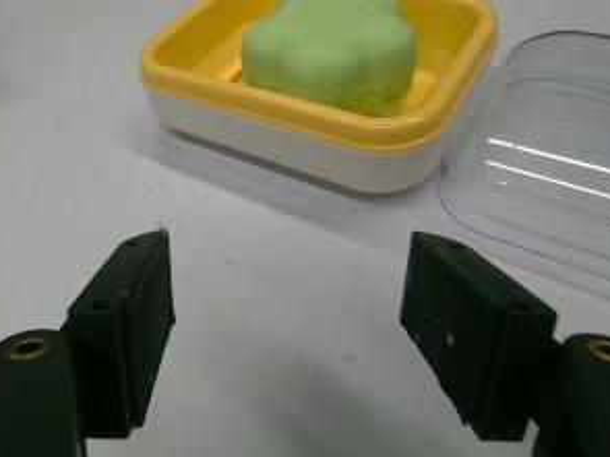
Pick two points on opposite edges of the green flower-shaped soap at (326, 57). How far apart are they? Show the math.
True size ≈ 6.2 cm
Edge pixels: (242, 57), (414, 57)
Size in pixels = 414 - 242 = 172 px
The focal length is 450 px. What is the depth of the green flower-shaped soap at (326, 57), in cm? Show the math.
Depth = focal length · true size / size in pixels = 450 · 6.2 / 172 = 16.2 cm
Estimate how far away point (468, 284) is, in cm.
7.8
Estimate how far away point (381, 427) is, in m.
0.121
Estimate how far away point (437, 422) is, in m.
0.119
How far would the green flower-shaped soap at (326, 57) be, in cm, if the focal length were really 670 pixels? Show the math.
Depth = focal length · true size / size in pixels = 670 · 6.2 / 172 = 24.2 cm
